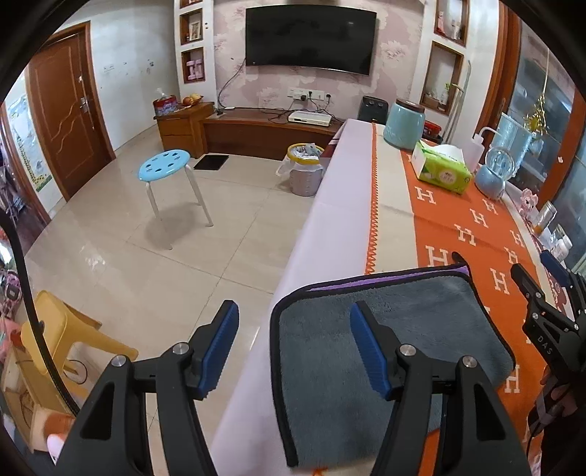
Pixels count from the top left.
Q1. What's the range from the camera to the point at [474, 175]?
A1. 19.1 inches

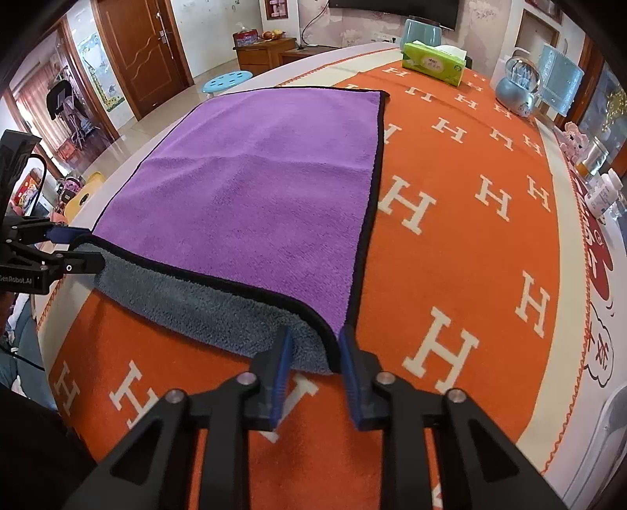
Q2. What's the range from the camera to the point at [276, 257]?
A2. 6.4 inches

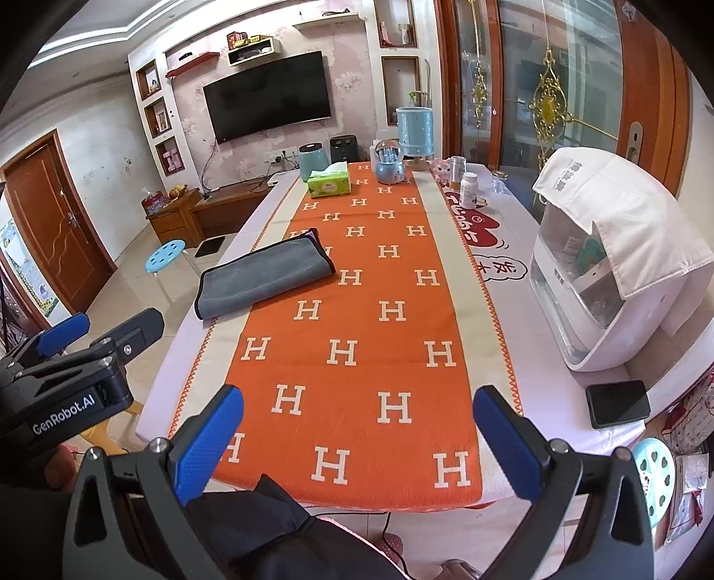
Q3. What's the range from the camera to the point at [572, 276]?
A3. 12.8 inches

